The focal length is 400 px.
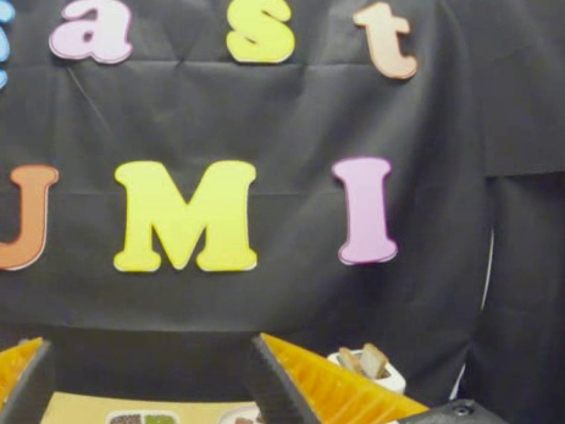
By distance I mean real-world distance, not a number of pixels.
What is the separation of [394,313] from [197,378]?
58.2 cm

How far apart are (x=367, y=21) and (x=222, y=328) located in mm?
1127

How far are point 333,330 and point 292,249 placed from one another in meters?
0.283

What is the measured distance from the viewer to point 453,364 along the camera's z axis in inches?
44.67

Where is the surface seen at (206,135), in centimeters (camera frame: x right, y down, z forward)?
(-19.0, -22.6, 98.1)

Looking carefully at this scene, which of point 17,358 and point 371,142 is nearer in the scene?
point 17,358

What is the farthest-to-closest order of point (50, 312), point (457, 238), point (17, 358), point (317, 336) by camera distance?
point (457, 238) > point (317, 336) > point (50, 312) > point (17, 358)

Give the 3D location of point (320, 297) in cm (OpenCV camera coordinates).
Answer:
(11.0, 25.1, 101.7)

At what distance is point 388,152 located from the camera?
1.092 meters

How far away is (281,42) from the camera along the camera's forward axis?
104.8 cm

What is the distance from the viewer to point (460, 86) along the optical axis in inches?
46.14

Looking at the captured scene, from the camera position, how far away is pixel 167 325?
91.3cm

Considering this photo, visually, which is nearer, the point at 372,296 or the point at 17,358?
the point at 17,358

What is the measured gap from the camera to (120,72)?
91.3 centimetres

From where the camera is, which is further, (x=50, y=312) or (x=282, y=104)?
(x=282, y=104)

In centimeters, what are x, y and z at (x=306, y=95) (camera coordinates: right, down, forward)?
(8.4, -36.0, 106.0)

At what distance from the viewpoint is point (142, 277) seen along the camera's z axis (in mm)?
912

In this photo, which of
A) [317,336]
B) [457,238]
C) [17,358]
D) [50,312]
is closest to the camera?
[17,358]

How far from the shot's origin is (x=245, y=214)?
0.995 m

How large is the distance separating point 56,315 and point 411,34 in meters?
1.453

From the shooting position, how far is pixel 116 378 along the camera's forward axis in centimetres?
86.8

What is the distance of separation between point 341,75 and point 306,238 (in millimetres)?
536

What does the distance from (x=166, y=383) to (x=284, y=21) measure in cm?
120.0
